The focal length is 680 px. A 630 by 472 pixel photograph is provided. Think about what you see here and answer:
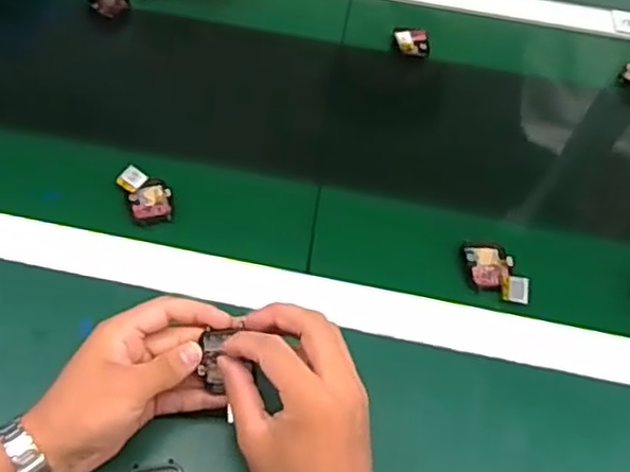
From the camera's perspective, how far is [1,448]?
14.89 inches

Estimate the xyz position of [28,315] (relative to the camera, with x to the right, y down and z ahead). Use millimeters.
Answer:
(-215, 59, 485)

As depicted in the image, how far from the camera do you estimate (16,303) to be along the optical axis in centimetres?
48.5

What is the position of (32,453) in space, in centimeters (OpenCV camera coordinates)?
(-16.4, 12.5, 37.8)

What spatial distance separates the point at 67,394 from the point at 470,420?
275 millimetres

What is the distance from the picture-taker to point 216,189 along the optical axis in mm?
579

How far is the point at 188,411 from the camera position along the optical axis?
0.447 meters

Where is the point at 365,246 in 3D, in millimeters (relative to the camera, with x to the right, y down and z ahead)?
(38, 9, 584)

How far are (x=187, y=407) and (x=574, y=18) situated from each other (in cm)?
63.8

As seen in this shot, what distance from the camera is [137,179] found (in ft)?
1.845

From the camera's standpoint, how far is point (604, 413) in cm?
52.6

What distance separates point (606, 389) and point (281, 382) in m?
0.277

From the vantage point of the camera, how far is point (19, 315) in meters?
0.483

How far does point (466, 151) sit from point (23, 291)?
966 mm

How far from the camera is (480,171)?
1301 millimetres

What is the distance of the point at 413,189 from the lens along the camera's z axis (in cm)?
133.4
